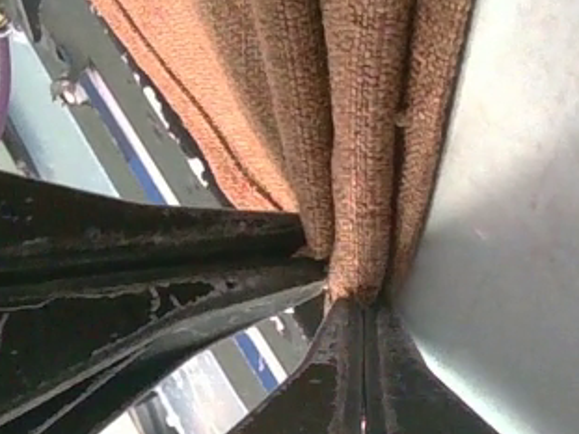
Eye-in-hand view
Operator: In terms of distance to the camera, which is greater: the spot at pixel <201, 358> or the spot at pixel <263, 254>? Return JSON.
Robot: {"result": "spot at pixel <201, 358>"}
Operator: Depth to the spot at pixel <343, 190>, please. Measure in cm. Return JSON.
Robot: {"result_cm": 11.6}
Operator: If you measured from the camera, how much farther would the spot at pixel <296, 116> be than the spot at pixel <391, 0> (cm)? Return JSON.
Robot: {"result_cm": 2.6}
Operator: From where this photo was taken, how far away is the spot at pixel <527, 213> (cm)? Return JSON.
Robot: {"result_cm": 9.5}
